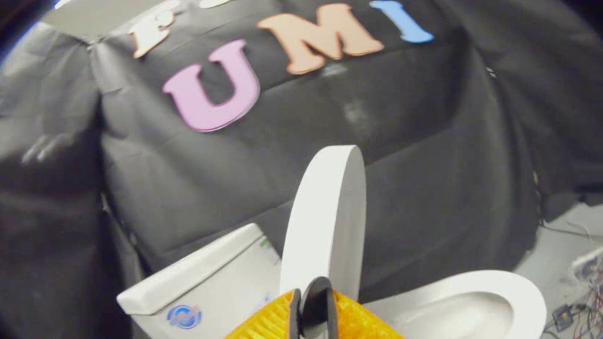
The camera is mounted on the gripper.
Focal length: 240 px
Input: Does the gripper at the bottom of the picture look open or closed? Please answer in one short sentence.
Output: The gripper looks closed, with its two orange fingers meeting in the middle.
Input: What's the camera depth reading for the spot at pixel (x=501, y=300)? Answer in cm. Just the number.
Output: 24.4
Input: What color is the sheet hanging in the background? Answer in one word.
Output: Black
Input: In three-dimensional space, how far apart are the spot at pixel (x=501, y=300) and the black cloth wall at pixel (x=413, y=147)? Answer in cm. Just the number.
Output: 56.6
Input: How much further from the camera does point (x=237, y=170) appear to be than the pale bowl at pixel (x=450, y=325)? Answer in cm. Just the number.
Output: 41.2
Input: What's the range from the camera to the black cloth wall at pixel (x=413, y=147)? Answer in cm. Just the number.
Output: 69.6
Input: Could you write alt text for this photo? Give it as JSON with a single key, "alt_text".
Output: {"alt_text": "A tilted view past an orange gripper of a white toilet with its lid up, in front of a black sheet decorated with colorful letters."}
